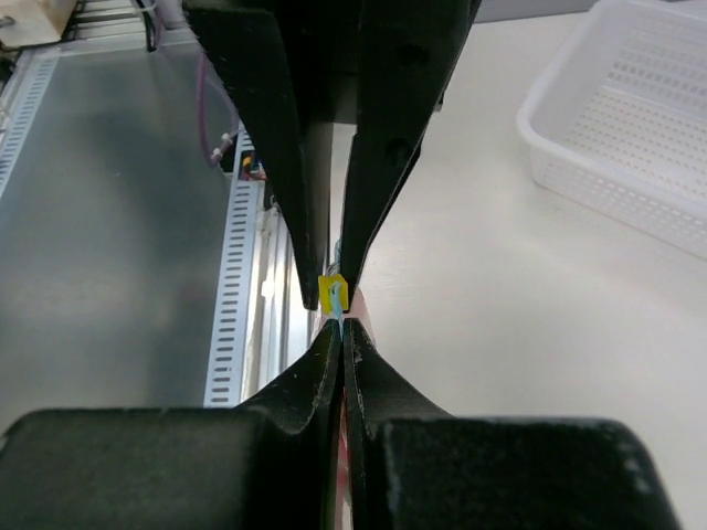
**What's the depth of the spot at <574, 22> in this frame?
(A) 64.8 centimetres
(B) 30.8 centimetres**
A

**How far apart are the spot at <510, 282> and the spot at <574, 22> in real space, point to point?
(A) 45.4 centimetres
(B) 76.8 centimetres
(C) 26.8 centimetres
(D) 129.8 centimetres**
A

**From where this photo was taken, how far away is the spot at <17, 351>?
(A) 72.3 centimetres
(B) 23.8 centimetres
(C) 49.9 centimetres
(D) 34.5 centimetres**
C

